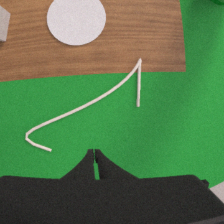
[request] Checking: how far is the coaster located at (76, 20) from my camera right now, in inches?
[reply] Around 11.9 inches.
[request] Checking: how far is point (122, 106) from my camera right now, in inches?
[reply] Around 13.5 inches.
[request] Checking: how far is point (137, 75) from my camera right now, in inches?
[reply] Around 13.1 inches.
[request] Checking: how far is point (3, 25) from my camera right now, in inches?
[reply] Around 10.7 inches.
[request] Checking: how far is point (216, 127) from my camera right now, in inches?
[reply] Around 15.0 inches.
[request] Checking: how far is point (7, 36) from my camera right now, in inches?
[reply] Around 11.5 inches.
